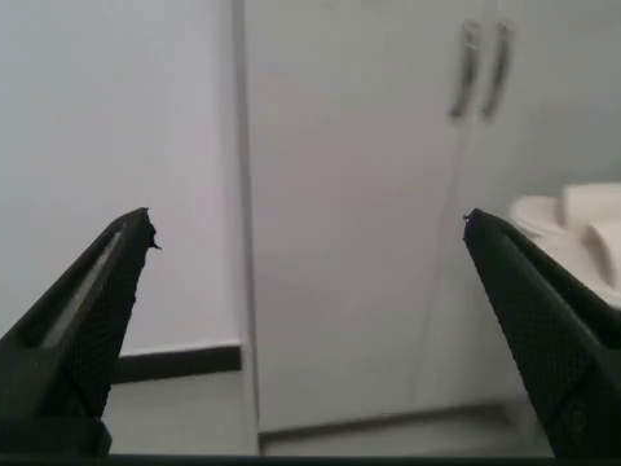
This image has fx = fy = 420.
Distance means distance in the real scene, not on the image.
### How far is pixel column 384, row 260 from pixel column 311, row 330?
13.7 cm

### Camera-wise, pixel column 311, row 330 or pixel column 184, row 250, which is closer?
pixel column 311, row 330

### So how much further back is pixel column 497, row 360 than pixel column 176, row 42, then?
11.1 cm

### the depth at pixel column 582, row 152?
53.7 cm

